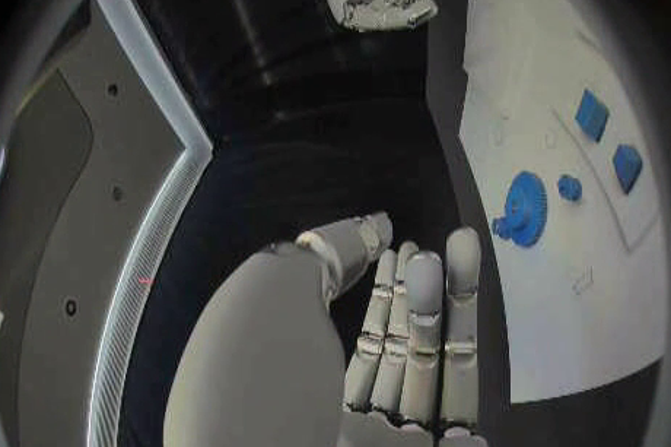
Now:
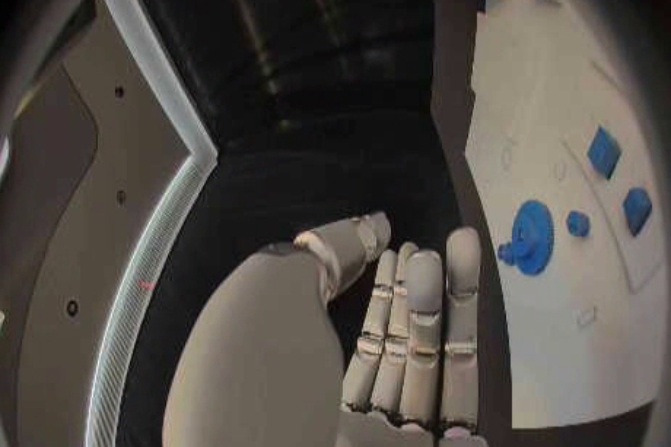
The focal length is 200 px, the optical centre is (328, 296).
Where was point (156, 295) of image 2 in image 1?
[154, 291]
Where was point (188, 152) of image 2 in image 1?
[184, 147]
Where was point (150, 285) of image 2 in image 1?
[148, 281]
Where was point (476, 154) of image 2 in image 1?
[469, 133]
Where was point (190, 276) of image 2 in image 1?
[188, 270]
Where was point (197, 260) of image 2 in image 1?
[195, 254]
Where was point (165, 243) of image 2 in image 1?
[162, 239]
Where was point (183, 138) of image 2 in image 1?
[177, 133]
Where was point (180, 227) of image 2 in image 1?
[177, 222]
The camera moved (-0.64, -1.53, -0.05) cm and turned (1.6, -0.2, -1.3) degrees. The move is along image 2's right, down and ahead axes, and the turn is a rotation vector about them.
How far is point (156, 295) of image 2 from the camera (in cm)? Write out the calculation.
Match in image 1: (154, 291)
Lens distortion: too large to triangulate
Estimated depth ≈ 95.0 cm
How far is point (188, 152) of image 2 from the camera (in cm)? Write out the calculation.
Match in image 1: (184, 147)
Lens distortion: too large to triangulate
Estimated depth ≈ 114.9 cm
